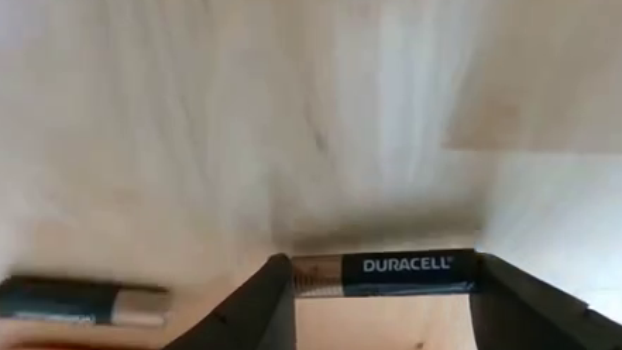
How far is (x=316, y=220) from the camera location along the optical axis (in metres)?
0.092

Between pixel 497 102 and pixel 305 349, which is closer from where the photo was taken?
pixel 497 102

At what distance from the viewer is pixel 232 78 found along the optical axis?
0.223 feet

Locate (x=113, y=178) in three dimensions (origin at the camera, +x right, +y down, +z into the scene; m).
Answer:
(-0.036, 0.001, 0.086)

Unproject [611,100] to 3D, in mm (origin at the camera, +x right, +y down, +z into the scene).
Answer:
(47, -12, 69)

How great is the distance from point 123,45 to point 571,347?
76 mm

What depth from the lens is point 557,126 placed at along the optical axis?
7.2 cm

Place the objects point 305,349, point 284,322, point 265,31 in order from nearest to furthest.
1. point 265,31
2. point 284,322
3. point 305,349

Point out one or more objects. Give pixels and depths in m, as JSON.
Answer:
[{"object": "dark battery", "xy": [380, 273], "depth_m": 0.094}]

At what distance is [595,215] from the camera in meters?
0.088

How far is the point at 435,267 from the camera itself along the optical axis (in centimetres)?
9.3

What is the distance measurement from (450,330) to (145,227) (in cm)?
8.9

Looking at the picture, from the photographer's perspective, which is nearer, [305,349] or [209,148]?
[209,148]

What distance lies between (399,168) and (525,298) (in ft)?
0.104

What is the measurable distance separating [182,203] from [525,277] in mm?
69

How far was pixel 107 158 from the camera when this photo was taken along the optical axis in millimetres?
82

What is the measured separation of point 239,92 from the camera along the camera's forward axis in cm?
7.0

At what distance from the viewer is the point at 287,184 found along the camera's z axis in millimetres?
84
